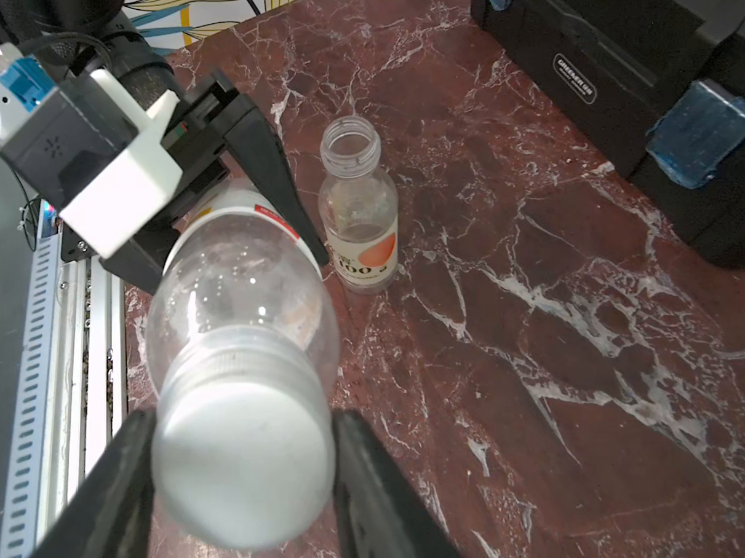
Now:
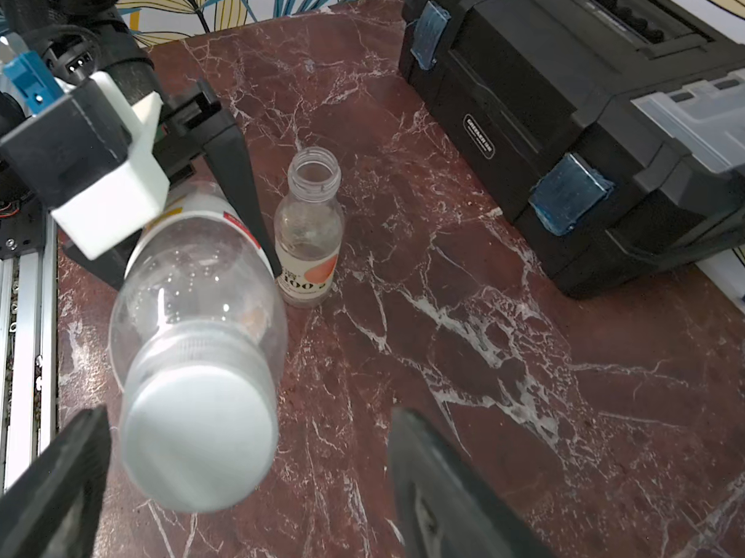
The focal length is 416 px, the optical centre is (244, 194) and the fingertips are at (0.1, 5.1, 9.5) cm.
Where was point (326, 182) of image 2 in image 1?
[362, 154]
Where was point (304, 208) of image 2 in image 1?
[348, 186]
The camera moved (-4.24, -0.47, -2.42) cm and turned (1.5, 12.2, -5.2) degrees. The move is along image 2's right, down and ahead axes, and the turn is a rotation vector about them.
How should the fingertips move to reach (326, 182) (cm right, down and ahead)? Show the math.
Same point in image 1: (362, 154)
Lens distortion: small
Corrected for the turn = (362, 154) rotated by (-1.5, -12.2, 5.2) degrees = (273, 173)
Parallax in x = 273 - 326 = -53 px
Pixels from centre = 273 - 244 = 29 px
Depth = (focal length * move right - pixels from centre * move ahead) / parallax = (416 * (-4.24) - 29 * (-2.42)) / (-53) = (-1763.84 - (-70.18)) / (-53) = -1693.66 / (-53) = 32.0 cm
Right of the camera = (x - centre x) * depth / focal length = (326 - 244) * 32.0 / 416 = 6.3 cm
Down from the camera = (y - centre y) * depth / focal length = (182 - 194) * 32.0 / 416 = -0.9 cm
From the fingertips = (right, down, depth) - fingertips = (6.3, -0.9, 32.0) - (0.1, 5.1, 9.5) = (6.2, -6.0, 22.5) cm
Between the fingers? no
